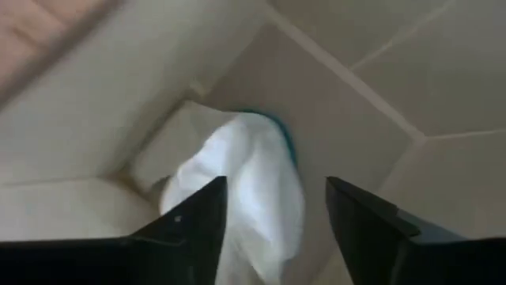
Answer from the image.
Question: If you want to line up with the white sock located at <246, 182>, is it a left or a right move?
Answer: Left.

Question: What's the depth of the white sock located at <246, 182> in this frame in millimeters?
Answer: 283 millimetres.

